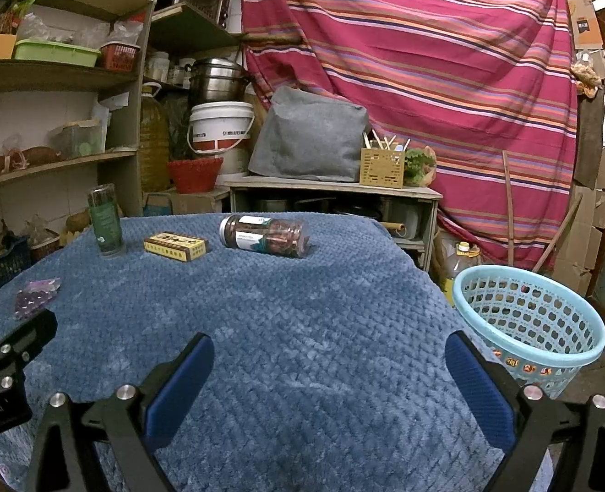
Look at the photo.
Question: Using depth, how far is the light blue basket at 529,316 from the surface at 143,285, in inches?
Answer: about 24.7 in

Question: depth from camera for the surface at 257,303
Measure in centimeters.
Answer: about 30.8 cm

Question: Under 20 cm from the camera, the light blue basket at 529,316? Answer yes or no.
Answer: no

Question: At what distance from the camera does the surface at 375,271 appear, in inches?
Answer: about 15.1 in

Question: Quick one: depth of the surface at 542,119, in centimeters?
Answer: about 99.5 cm

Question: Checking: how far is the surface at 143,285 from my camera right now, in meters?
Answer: about 0.348 m

